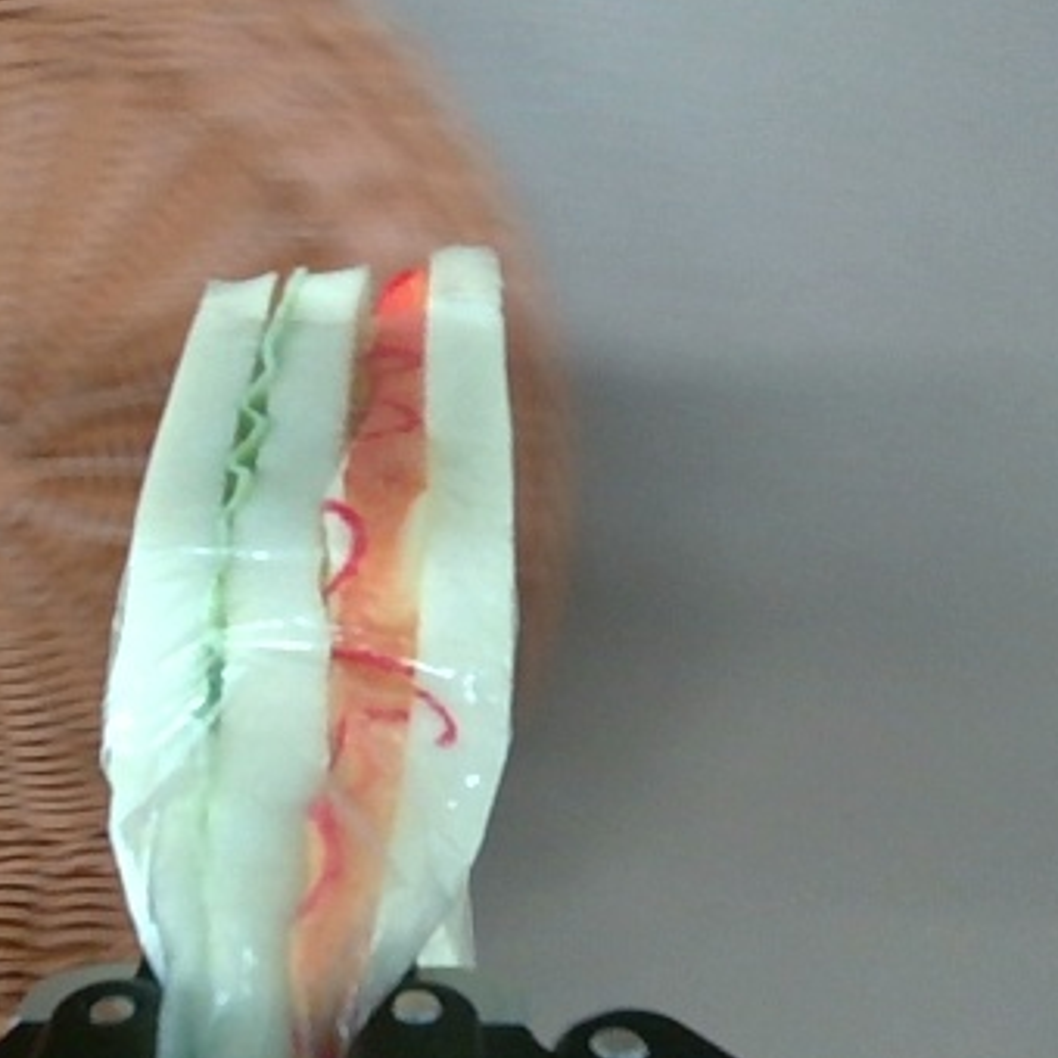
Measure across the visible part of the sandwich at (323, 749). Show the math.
Physical span ~ 4.3 cm
Edges: (101, 749), (505, 749)
Span in the image = 505 - 101 = 404 px
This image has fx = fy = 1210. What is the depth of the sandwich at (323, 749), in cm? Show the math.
Distance = focal length * physical span / span in the image = 1210 * 4.3 / 404 = 12.9 cm
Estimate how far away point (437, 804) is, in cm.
12.5
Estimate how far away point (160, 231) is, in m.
0.30
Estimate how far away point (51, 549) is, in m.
0.32
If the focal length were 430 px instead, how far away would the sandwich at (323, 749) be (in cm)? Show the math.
Distance = focal length * physical span / span in the image = 430 * 4.3 / 404 = 4.6 cm
